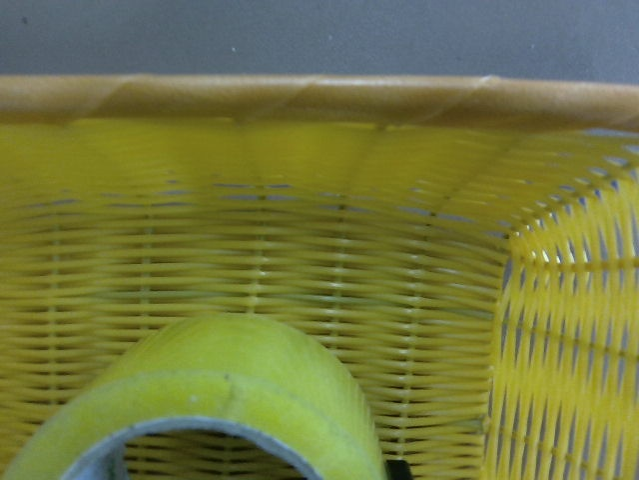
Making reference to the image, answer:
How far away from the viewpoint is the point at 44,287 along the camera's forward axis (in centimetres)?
17.7

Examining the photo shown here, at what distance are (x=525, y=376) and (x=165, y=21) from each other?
19.3cm

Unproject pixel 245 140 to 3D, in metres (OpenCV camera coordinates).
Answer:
(-0.022, -0.028, 0.133)

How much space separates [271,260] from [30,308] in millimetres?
94

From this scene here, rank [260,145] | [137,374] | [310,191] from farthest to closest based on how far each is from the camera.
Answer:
[310,191], [260,145], [137,374]

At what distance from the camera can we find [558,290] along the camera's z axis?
16.4 centimetres

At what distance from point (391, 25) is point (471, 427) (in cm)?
16.2

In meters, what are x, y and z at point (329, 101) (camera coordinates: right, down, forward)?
(0.002, -0.035, 0.117)

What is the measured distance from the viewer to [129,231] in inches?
6.94

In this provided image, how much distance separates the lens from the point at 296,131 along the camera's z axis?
0.127 metres

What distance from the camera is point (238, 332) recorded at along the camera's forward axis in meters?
0.132

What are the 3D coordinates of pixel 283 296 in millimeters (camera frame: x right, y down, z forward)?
(-15, 22, 179)

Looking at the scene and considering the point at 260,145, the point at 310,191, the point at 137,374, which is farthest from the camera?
the point at 310,191

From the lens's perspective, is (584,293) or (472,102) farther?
(584,293)

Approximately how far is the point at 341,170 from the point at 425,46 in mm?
69

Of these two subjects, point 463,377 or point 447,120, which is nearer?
point 447,120

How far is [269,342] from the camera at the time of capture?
0.130 meters

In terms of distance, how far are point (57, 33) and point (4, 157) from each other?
70 mm

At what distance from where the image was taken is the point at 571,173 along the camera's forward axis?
0.142 m

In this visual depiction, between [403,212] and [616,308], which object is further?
[403,212]

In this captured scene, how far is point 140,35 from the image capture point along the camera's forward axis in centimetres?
17.9

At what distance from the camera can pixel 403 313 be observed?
0.180 meters
